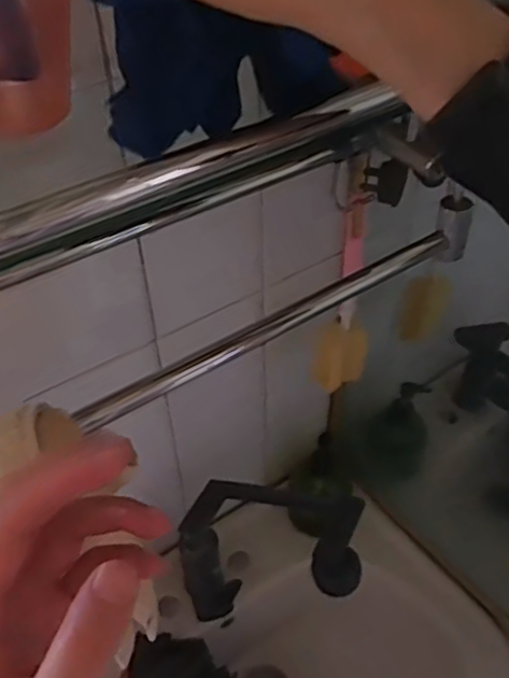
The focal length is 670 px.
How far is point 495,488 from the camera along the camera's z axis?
3.553ft

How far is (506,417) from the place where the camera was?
3.377 feet

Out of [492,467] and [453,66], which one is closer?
[453,66]

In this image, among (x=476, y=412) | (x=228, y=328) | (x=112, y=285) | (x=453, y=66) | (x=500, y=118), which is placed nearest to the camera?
(x=500, y=118)

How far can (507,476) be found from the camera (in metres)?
1.066

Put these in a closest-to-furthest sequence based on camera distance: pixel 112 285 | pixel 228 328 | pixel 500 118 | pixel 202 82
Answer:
pixel 500 118 → pixel 202 82 → pixel 112 285 → pixel 228 328

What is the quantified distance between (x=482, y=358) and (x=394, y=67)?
802 mm

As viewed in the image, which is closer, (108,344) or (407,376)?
(108,344)

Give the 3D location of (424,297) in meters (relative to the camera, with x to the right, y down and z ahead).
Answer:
(0.188, -0.045, 0.737)

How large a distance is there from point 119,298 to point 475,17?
0.415 meters

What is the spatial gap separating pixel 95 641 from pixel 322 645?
719 millimetres

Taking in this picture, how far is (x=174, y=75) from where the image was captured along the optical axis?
0.312 meters

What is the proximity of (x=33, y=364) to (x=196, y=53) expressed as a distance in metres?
0.374

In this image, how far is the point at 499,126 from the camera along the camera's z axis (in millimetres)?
238

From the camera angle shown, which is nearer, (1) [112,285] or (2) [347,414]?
(1) [112,285]

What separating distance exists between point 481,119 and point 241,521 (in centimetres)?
72.3

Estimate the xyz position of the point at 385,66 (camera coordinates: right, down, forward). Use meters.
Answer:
(0.052, -0.107, 0.269)

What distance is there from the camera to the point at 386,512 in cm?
88.7

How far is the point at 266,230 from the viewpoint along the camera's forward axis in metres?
0.648

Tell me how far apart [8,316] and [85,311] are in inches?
2.60

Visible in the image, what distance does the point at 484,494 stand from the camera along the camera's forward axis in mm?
1092

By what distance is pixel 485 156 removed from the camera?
0.247 m

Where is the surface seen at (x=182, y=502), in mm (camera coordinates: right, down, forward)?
(-89, 202, 819)
